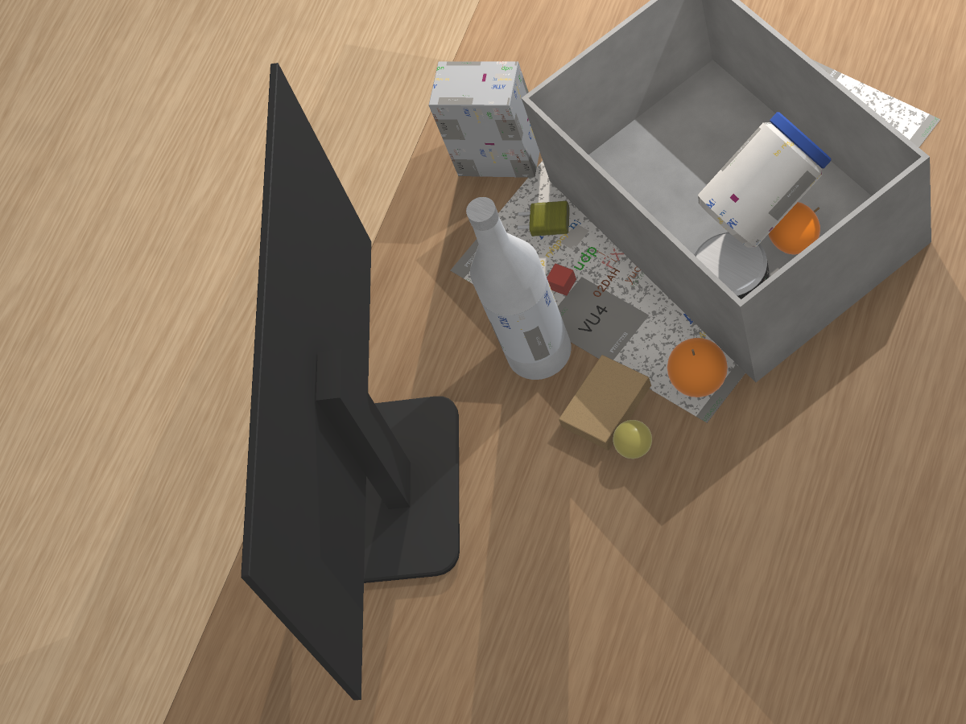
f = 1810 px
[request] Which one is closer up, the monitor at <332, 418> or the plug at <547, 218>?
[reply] Pretty sure it's the monitor.
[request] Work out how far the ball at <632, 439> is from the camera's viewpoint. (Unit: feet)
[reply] That's 6.4 feet.
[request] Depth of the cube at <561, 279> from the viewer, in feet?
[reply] It's about 6.9 feet away.
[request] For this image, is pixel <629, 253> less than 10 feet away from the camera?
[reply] Yep.
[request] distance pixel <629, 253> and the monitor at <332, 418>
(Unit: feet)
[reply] Looks like 1.5 feet.
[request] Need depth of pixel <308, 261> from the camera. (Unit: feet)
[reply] About 6.0 feet from the camera.
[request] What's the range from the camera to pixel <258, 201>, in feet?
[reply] Somewhere near 10.8 feet.
